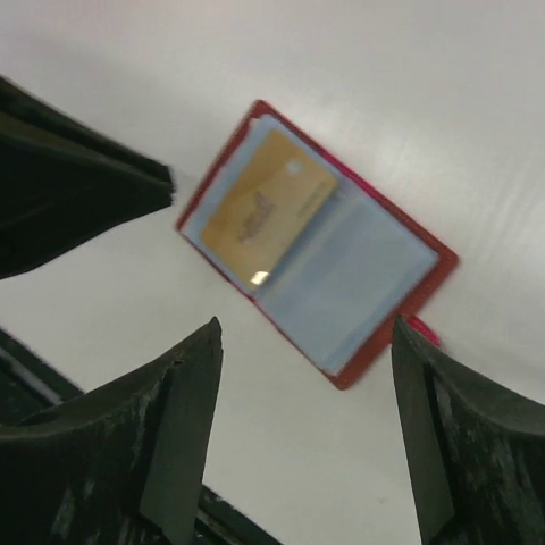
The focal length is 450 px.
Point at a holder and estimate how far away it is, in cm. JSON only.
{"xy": [316, 268], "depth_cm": 26.8}
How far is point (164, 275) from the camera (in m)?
0.310
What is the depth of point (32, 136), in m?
0.160
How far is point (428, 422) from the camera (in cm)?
9.5
